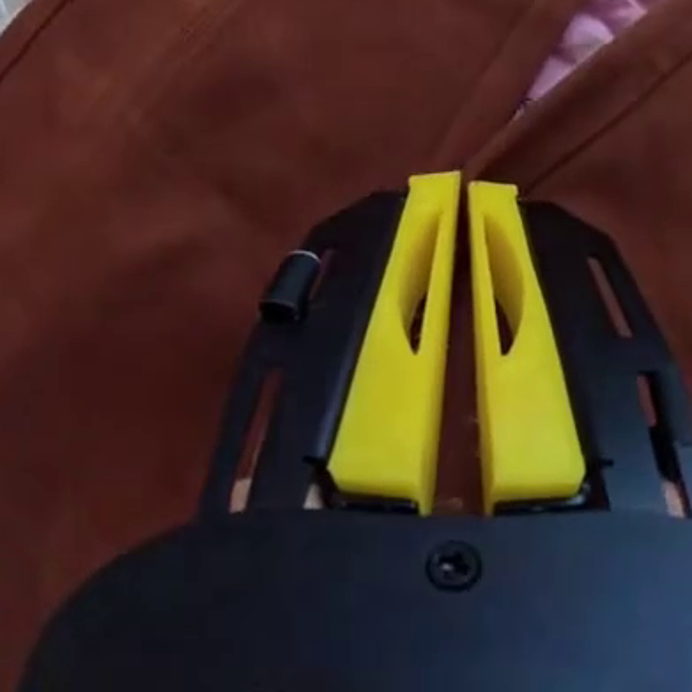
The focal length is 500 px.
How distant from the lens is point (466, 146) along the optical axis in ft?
0.674

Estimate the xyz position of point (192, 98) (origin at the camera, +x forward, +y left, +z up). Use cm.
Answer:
(22.7, 8.3, 11.6)

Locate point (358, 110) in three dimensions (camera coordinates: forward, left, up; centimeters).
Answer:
(21.3, -0.3, 10.6)

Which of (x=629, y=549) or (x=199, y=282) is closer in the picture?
(x=629, y=549)

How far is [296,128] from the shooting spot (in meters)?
0.219

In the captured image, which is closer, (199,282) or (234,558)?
(234,558)

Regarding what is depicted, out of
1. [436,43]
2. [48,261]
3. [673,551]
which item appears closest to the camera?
[673,551]

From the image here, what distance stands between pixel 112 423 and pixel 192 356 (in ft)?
0.195

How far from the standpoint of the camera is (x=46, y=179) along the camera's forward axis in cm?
24.7

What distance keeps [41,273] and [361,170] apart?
0.597ft

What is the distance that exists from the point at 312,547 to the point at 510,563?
0.023m

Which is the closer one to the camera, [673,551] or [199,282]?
[673,551]

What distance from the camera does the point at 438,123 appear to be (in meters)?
0.207

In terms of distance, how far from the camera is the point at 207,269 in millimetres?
235

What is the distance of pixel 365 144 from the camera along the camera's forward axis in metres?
0.215

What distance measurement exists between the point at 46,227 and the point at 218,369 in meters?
0.123

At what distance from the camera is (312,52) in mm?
212

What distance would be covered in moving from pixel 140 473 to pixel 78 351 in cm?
6.7

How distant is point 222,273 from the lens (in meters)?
0.234

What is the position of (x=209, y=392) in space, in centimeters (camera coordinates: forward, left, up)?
(24.1, 6.4, -2.4)

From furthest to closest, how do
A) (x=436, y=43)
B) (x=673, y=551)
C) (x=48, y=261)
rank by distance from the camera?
1. (x=48, y=261)
2. (x=436, y=43)
3. (x=673, y=551)

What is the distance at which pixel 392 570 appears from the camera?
58mm
